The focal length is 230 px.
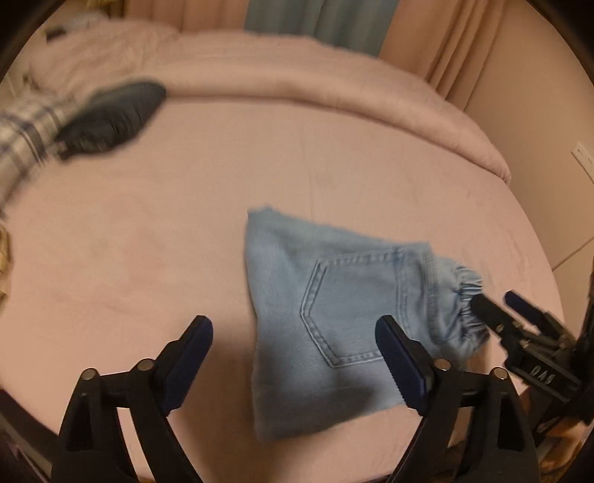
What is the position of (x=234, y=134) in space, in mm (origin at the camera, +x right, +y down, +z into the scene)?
(-125, -232, 400)

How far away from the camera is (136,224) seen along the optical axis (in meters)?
0.258

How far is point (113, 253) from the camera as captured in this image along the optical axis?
22.8 centimetres

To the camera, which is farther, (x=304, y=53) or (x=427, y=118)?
(x=304, y=53)

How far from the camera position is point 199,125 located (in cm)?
40.7

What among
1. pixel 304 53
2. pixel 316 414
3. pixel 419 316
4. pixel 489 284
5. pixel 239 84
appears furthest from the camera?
pixel 304 53

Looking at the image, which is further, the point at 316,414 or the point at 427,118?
the point at 427,118

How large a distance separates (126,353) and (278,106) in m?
0.589

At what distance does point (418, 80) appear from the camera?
821 millimetres

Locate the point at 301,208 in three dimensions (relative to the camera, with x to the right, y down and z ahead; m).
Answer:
(0.005, -0.060, 0.316)

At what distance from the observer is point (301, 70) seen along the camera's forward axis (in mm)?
481

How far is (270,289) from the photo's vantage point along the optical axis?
0.727 feet

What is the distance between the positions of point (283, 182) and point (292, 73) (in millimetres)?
386

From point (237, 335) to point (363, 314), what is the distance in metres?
0.128

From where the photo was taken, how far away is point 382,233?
0.315m

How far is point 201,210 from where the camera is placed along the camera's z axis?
28.8 cm

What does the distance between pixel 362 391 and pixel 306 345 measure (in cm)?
7.2

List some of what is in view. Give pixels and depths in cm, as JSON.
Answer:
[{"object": "folded jeans", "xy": [334, 297], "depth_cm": 22.6}, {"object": "pink bed", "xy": [259, 156], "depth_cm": 36.8}]
